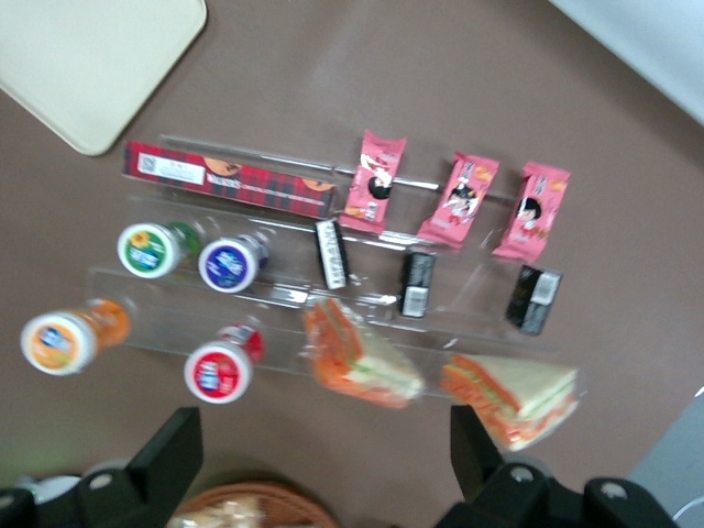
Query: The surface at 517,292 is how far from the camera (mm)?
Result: About 493 millimeters.
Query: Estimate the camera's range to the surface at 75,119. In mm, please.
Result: It's about 569 millimeters away.
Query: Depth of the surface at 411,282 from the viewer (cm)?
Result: 45.9 centimeters or so.
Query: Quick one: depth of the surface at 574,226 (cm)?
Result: The surface at 574,226 sits about 59.7 centimeters away.
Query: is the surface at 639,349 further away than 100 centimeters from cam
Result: Nope.
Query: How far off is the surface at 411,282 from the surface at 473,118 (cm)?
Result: 26.8 centimeters or so.
